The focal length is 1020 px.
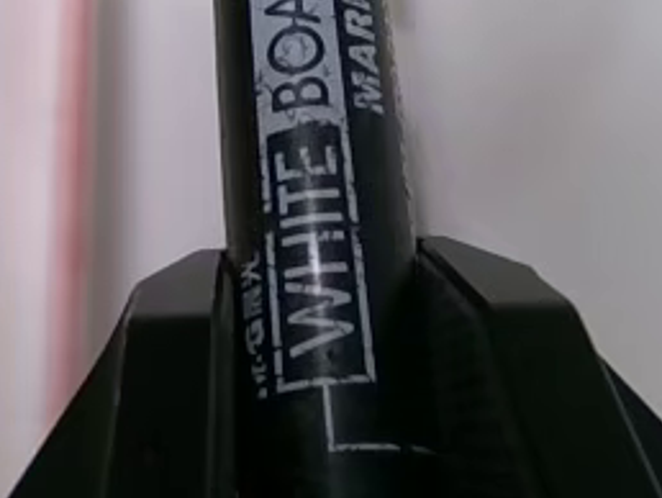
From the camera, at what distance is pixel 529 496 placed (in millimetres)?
65

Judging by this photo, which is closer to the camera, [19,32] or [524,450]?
[524,450]

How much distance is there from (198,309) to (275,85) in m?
0.03

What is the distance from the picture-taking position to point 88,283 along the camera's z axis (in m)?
0.14

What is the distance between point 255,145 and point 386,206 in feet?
0.04

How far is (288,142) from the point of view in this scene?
9.2 centimetres

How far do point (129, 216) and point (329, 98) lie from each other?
0.06 m

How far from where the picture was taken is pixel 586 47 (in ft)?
0.47

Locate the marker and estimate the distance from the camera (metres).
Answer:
(304,145), 0.092 metres

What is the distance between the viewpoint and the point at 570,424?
0.07m

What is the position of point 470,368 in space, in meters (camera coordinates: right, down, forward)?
(0.010, 0.009, 0.077)

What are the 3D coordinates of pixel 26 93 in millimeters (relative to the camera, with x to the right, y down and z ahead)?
(-48, -24, 154)

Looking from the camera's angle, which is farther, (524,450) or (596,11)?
(596,11)

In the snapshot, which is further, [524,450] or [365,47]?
[365,47]

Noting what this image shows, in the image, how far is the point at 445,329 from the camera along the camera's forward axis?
0.273 feet

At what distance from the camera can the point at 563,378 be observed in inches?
2.81

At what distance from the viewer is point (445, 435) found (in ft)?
0.27

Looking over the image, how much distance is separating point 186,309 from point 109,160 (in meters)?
0.08
